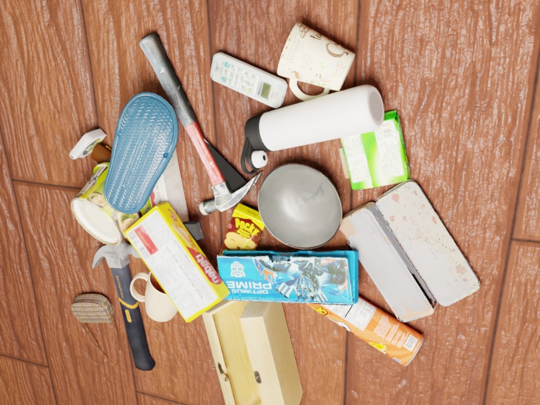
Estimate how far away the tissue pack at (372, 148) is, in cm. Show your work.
Edges: (385, 112), (400, 182)
Actual size across the line of sight ≈ 11.4 cm
Size in the image = √((400 - 385)² + (182 - 112)²) = 72 px
Focal length ≈ 610 px
Distance from the camera = focal length · actual size / size in the image = 610 · 11.4 / 72 = 96.6 cm
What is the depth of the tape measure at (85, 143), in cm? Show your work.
Edges: (101, 129), (72, 159)
Actual size across the line of sight ≈ 7.9 cm
Size in the image = √((101 - 72)² + (159 - 129)²) = 42 px
Distance from the camera = focal length · actual size / size in the image = 610 · 7.9 / 42 = 114.7 cm
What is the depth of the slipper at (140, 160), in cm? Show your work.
Edges: (154, 93), (127, 214)
Actual size across the line of sight ≈ 21.0 cm
Size in the image = √((154 - 127)² + (214 - 93)²) = 124 px
Distance from the camera = focal length · actual size / size in the image = 610 · 21.0 / 124 = 103.3 cm
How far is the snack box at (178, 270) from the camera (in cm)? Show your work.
Edges: (144, 214), (211, 308)
Actual size across the line of sight ≈ 20.4 cm
Size in the image = √((211 - 144)² + (308 - 214)²) = 115 px
Distance from the camera = focal length · actual size / size in the image = 610 · 20.4 / 115 = 108.2 cm
